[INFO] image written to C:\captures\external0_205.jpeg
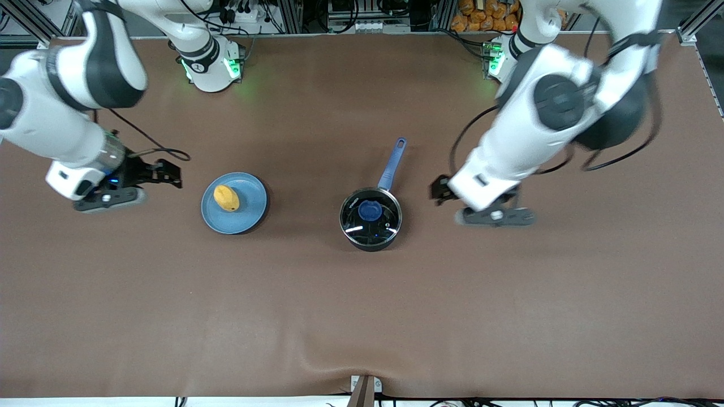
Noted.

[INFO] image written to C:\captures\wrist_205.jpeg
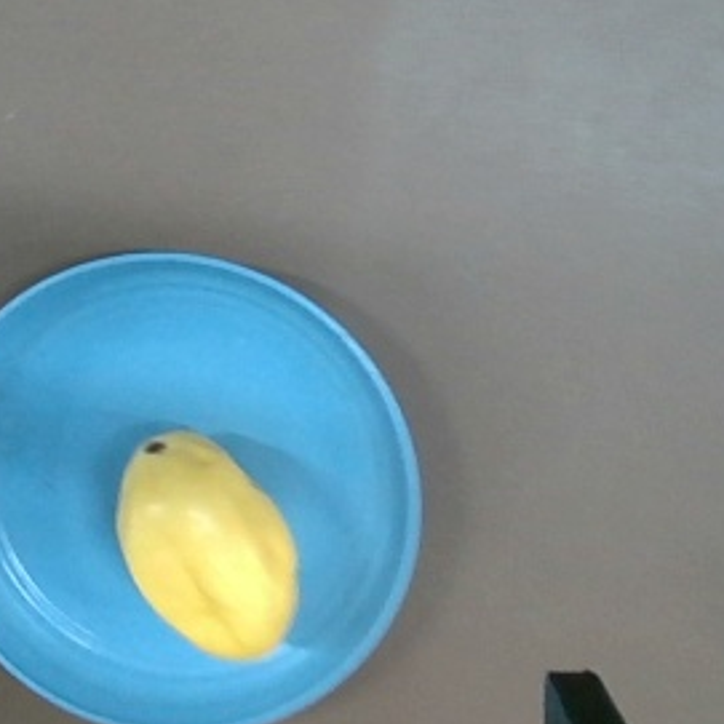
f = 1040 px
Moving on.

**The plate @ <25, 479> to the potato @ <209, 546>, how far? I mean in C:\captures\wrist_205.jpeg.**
Around 10.0 cm.

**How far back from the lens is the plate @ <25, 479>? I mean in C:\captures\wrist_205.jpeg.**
Around 42.7 cm.

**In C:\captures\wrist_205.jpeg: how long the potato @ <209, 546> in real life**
Around 8.4 cm.

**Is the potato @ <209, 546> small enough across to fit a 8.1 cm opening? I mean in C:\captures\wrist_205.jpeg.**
Yes.

